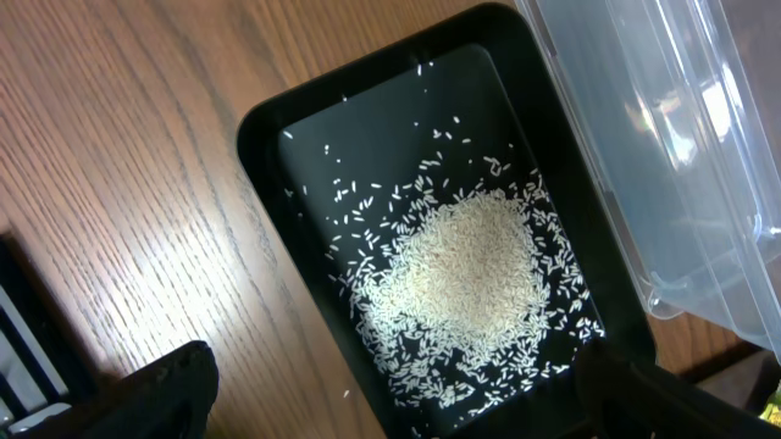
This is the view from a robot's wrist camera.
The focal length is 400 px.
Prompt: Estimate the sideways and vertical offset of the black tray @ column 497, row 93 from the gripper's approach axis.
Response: Right: 71 mm, then up: 31 mm.

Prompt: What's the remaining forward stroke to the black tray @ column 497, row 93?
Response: 211 mm.

